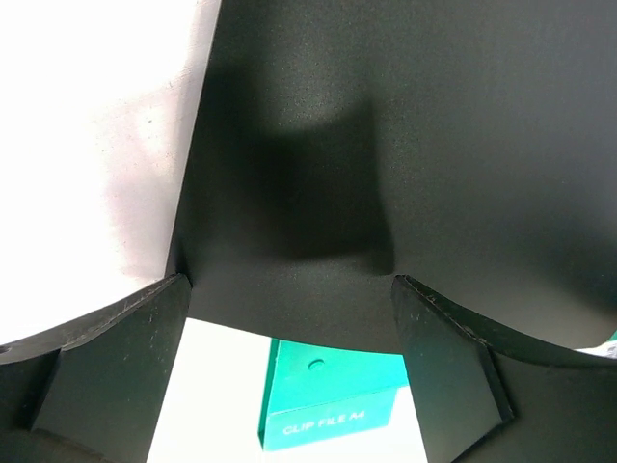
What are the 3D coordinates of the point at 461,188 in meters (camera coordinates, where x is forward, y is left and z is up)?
(0.156, -0.065, 0.020)

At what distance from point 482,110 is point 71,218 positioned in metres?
0.15

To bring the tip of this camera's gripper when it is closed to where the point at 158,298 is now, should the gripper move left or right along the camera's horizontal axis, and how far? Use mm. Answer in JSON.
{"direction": "left", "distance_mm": 41}

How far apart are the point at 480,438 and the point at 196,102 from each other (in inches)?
4.36

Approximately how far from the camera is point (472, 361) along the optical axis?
7.9cm

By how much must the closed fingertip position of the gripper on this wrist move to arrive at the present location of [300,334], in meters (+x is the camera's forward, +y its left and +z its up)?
(0.033, -0.003, -0.030)

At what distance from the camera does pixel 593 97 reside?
0.15 metres

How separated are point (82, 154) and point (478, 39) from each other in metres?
0.13

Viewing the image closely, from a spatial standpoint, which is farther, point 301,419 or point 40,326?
point 301,419

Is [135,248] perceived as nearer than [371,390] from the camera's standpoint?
Yes

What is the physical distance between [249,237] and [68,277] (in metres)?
0.07

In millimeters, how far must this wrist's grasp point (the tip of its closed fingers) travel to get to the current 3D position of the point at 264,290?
18

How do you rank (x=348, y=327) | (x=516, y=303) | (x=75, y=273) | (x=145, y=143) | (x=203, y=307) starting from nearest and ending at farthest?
(x=145, y=143), (x=75, y=273), (x=203, y=307), (x=348, y=327), (x=516, y=303)

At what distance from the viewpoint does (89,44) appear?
0.310ft

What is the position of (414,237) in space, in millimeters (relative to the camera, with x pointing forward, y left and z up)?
(164, -48, 0)

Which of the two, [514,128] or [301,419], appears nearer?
[514,128]

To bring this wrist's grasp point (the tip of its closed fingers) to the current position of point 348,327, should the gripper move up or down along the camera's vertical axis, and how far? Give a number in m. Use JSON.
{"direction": "down", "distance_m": 0.028}

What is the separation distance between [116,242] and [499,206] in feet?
0.52

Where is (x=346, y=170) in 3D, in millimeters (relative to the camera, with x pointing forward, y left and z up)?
(137, -15, 24)

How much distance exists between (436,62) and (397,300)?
84 millimetres

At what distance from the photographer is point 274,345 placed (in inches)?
7.35

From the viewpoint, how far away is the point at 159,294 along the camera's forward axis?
4.70 inches

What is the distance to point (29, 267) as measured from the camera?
127 millimetres

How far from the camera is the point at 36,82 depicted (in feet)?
0.32

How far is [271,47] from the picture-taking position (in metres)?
0.11

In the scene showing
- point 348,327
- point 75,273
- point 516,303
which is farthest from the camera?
point 516,303

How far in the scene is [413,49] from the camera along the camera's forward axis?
0.12 meters
